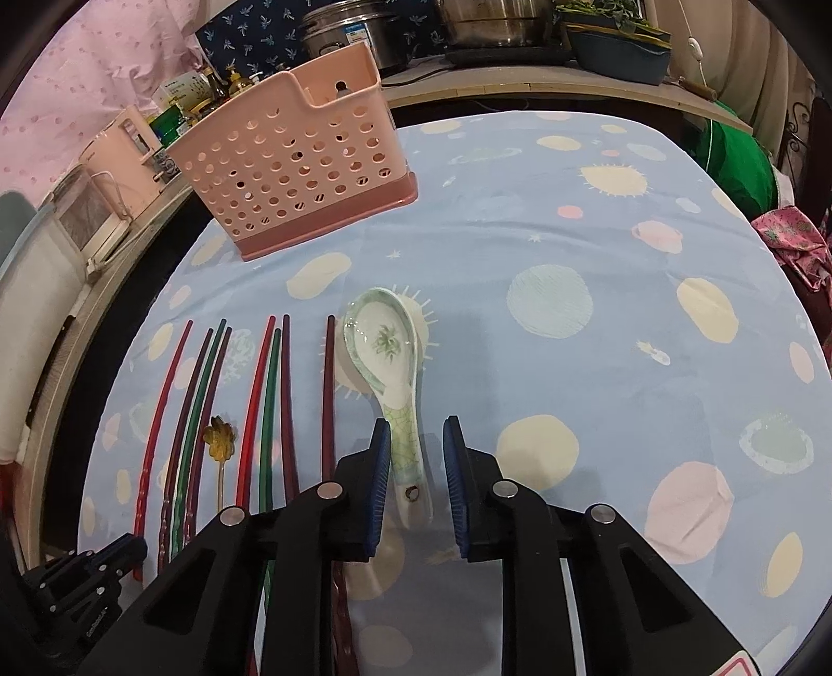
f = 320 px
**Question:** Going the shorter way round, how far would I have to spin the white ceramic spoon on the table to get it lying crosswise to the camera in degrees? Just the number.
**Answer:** 71

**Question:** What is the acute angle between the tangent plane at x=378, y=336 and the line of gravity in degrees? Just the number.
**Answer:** 79

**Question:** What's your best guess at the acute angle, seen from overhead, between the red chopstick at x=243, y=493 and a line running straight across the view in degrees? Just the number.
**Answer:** 87

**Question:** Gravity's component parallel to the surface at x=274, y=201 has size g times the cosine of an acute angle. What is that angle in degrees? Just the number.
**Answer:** 1

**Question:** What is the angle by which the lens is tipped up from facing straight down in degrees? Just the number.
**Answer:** 38

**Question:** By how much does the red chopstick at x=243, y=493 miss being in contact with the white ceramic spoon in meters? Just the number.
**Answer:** 0.06

